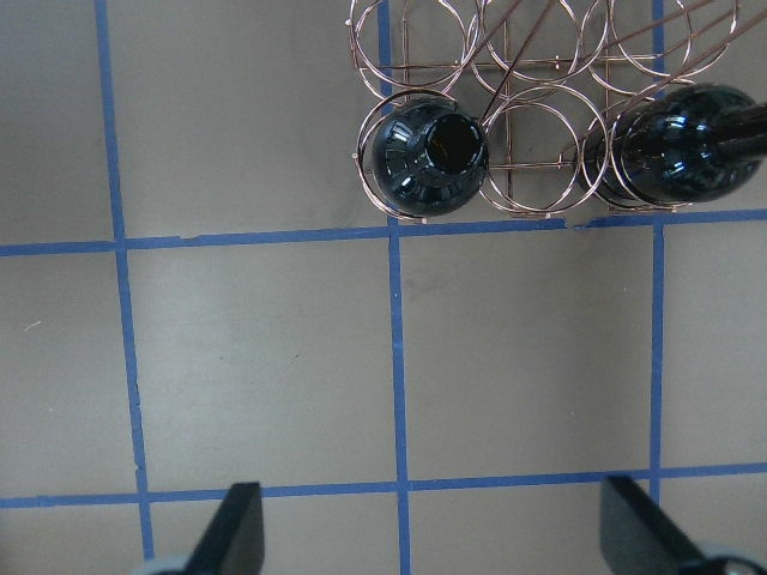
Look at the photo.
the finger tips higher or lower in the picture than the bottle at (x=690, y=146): lower
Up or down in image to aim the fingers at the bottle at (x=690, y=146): up
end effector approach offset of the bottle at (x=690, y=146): 6.6 inches
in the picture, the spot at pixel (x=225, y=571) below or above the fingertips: below
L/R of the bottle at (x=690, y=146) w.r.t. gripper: right
